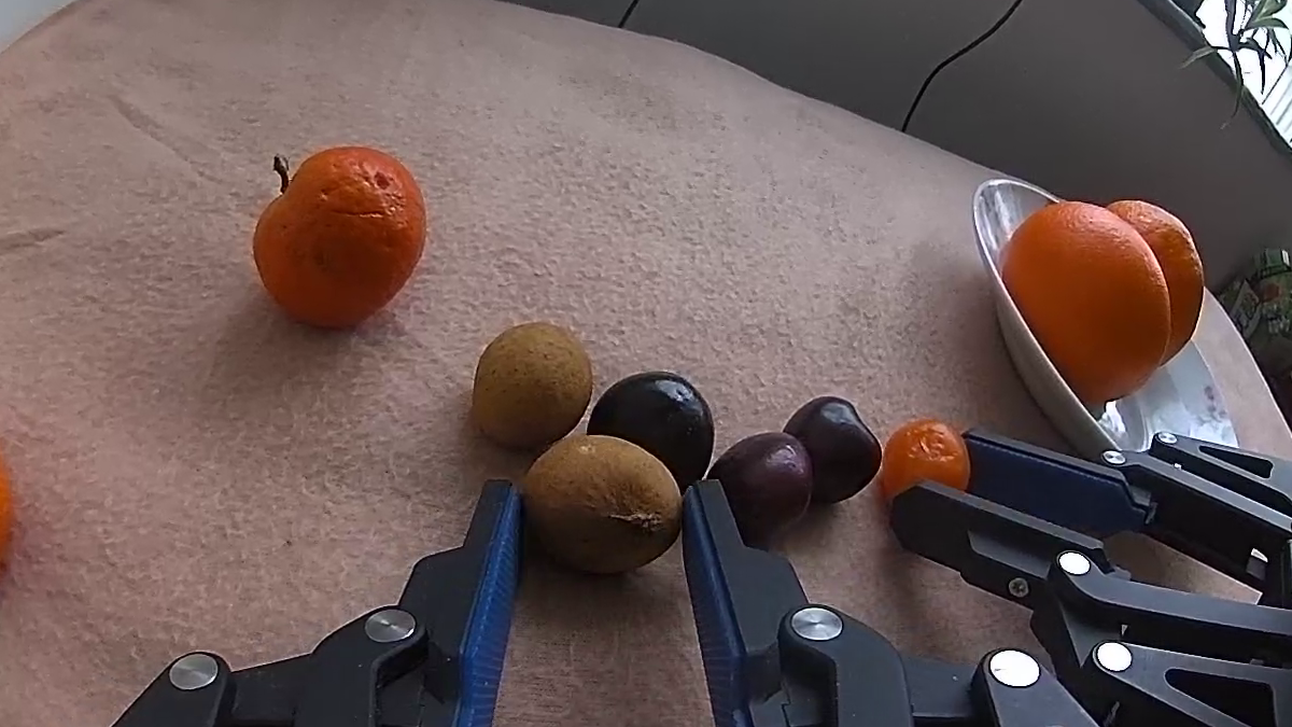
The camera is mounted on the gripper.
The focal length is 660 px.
Query: Edge to edge, how wide is the small brown fruit at <601, 505>?
Result: To fit around the small brown fruit at <601, 505>, the fingers should spread 1.1 inches.
Query: Depth reading at the small brown fruit at <601, 505>?
Result: Looking through the camera, the small brown fruit at <601, 505> is about 4.5 inches away.
